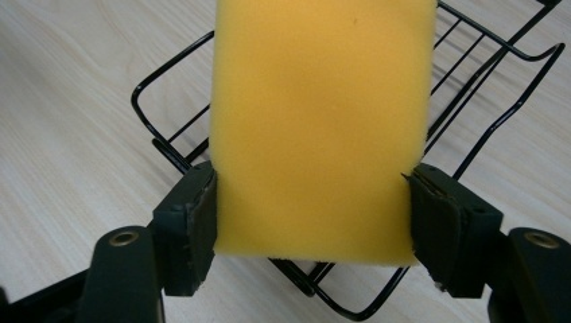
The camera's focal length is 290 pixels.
Prompt: depth of the yellow sponge at [317, 121]
Response: 9.1 centimetres

Prompt: Guess how far the spot at [516, 24] is from the lens.
Response: 23.7 centimetres

Prompt: Is it the spot at [488, 74] or the spot at [536, 66] that's farther from the camera?
Response: the spot at [536, 66]

